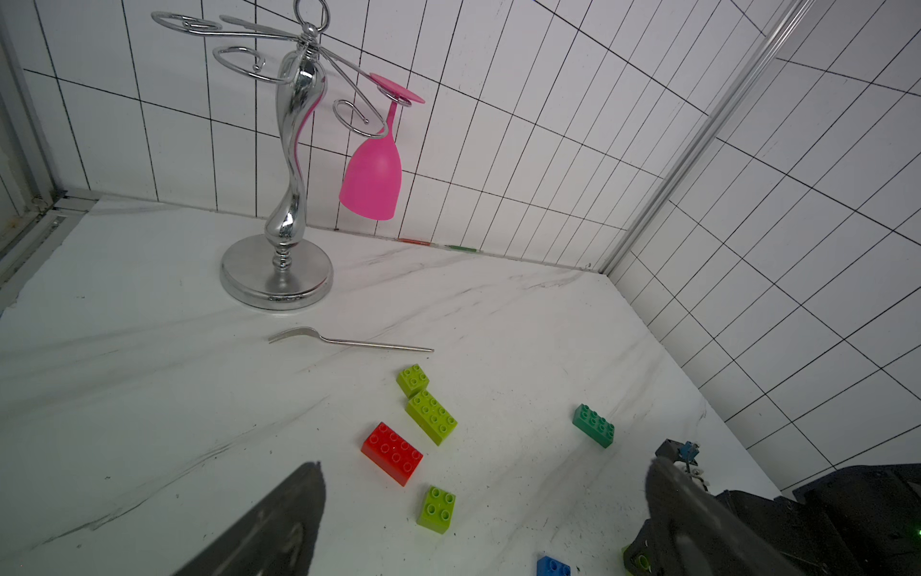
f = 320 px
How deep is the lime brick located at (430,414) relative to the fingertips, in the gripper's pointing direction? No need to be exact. Around 24 cm.
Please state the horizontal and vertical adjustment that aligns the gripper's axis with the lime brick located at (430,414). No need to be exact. 6 cm left; 23 cm down.
